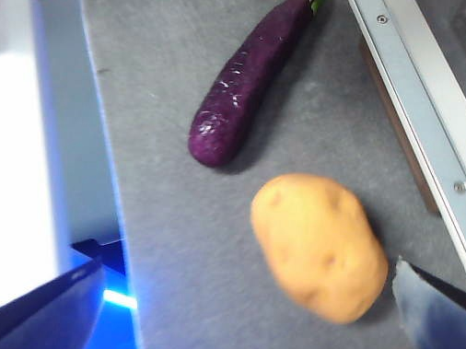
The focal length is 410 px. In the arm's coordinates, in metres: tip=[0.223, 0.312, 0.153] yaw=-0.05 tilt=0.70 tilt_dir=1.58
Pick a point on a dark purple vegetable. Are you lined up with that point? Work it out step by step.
Dark purple vegetable: pixel (222, 121)
Going straight down, the gripper lands at: (260, 301)
Error right in the image ≈ -0.024 m
Error up in the image ≈ 0.111 m
Image right, in the arm's axes = (cos(yaw), sin(yaw)) = (cos(-0.05), sin(-0.05)) = (0.999, -0.050)
Image up, in the arm's axes = (-sin(yaw), cos(yaw)) = (0.050, 0.999)
Move = error right × image right + error up × image up = -0.024 × (0.999, -0.050) + 0.111 × (0.050, 0.999) = (-0.018, 0.112) m
Target = tip + move = (0.223, 0.312) + (-0.018, 0.112) = (0.205, 0.424) m
Length of the move = √((-0.018)² + 0.112²) = 0.113 m
Lined up (within 0.02 m)? 0.113 ≥ 0.02, so no
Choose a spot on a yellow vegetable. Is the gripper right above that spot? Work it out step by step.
Yellow vegetable: pixel (320, 246)
Going straight down, the gripper lands at: (260, 301)
Error right in the image ≈ 0.034 m
Error up in the image ≈ 0.025 m
Image right, in the arm's axes = (cos(yaw), sin(yaw)) = (cos(-0.05), sin(-0.05)) = (0.999, -0.050)
Image up, in the arm's axes = (-sin(yaw), cos(yaw)) = (0.050, 0.999)
Move = error right × image right + error up × image up = 0.034 × (0.999, -0.050) + 0.025 × (0.050, 0.999) = (0.035, 0.023) m
Target = tip + move = (0.223, 0.312) + (0.035, 0.023) = (0.258, 0.335) m
Length of the move = √(0.035² + 0.023²) = 0.042 m
Lined up (within 0.02 m)? 0.042 ≥ 0.02, so no
